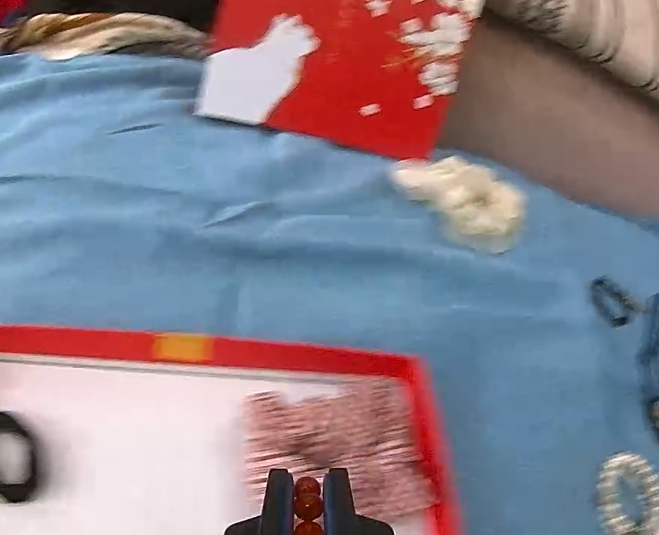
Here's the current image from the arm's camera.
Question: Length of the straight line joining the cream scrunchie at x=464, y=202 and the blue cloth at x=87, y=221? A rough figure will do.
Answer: 29 cm

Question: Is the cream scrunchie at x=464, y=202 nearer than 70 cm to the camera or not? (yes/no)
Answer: yes

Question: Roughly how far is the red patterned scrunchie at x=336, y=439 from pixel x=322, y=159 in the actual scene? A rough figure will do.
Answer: 29 cm

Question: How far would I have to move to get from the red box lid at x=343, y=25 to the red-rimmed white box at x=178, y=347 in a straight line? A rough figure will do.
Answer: 34 cm

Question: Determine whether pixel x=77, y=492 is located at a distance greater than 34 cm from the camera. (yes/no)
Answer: no

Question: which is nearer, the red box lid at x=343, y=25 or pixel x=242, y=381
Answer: pixel x=242, y=381

